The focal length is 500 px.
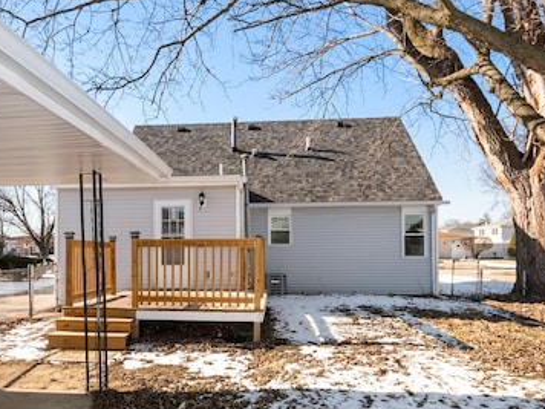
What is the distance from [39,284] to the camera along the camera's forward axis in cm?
1826

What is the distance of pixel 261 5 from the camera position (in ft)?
20.6

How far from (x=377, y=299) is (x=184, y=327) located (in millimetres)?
6343

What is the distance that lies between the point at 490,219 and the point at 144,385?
77.5 meters

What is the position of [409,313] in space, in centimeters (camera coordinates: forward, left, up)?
(1064, -276, -227)

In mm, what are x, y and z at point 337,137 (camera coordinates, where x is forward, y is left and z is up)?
(17085, -2017, 2151)

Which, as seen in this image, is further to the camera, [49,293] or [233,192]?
[49,293]

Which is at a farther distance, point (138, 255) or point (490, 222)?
point (490, 222)

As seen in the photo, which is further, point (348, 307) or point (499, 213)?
point (499, 213)

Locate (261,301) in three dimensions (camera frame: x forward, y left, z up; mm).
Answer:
(7939, 208, -1556)

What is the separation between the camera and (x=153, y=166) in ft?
17.4

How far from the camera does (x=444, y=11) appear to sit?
5.69 metres

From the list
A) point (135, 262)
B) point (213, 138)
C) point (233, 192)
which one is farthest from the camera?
point (213, 138)

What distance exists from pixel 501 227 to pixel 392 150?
49.4 metres

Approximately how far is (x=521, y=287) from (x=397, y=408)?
968cm

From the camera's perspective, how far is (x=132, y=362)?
6.22 m

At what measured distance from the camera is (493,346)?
23.8 feet

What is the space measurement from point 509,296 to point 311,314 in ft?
19.1

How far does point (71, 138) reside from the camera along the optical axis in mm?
3425

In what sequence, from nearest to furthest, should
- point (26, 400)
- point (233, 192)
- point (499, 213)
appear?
1. point (26, 400)
2. point (233, 192)
3. point (499, 213)

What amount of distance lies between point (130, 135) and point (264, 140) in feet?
42.0

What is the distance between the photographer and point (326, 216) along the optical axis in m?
14.6

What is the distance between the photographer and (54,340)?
6.88m
